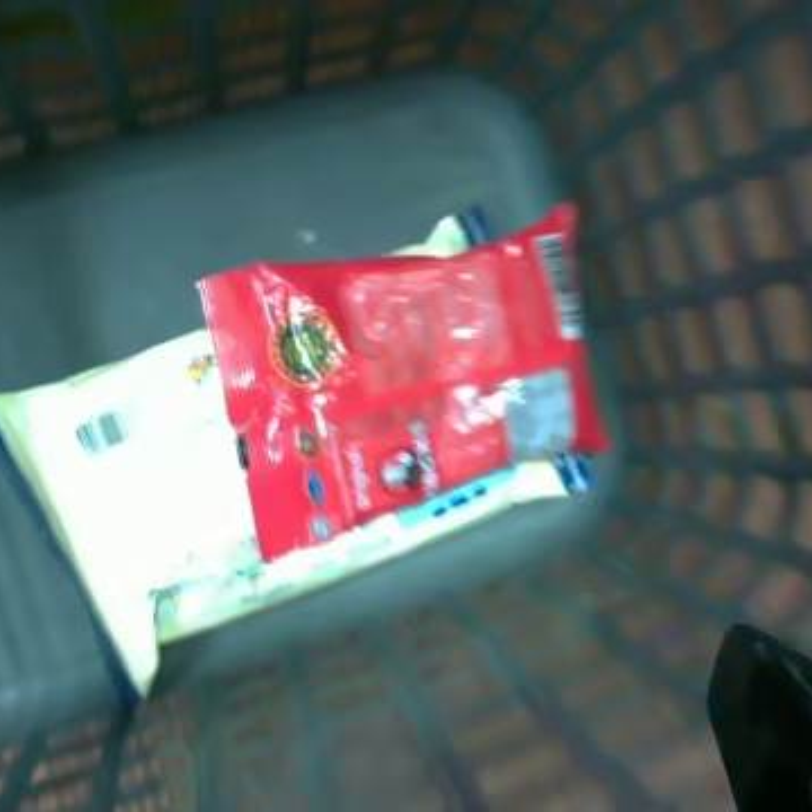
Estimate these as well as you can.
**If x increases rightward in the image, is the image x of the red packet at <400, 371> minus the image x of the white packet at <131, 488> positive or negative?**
positive

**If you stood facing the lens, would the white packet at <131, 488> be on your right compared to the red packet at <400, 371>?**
yes

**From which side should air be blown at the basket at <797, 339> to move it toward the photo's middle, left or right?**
right

